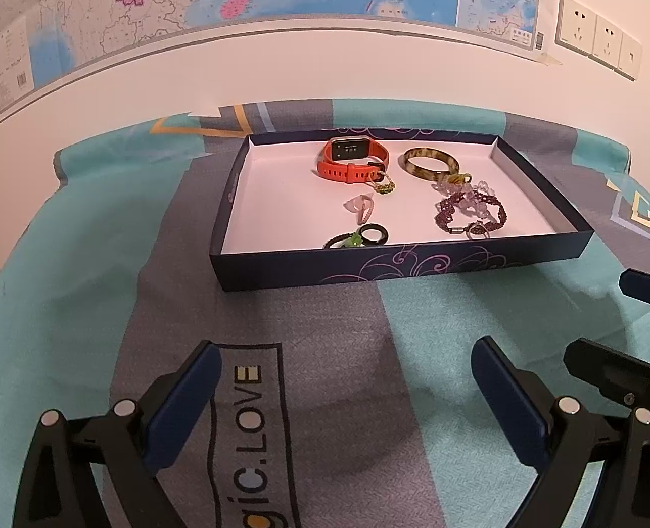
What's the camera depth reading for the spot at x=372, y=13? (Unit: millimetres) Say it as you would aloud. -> Two hundred eighty-one millimetres.
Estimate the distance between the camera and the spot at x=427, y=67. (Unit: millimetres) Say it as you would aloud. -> Three hundred thirty-one millimetres.
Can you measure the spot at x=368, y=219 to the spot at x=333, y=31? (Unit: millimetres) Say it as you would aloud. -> Two hundred fifty-one millimetres.
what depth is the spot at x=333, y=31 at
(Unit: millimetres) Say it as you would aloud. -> Two hundred ninety-eight millimetres.
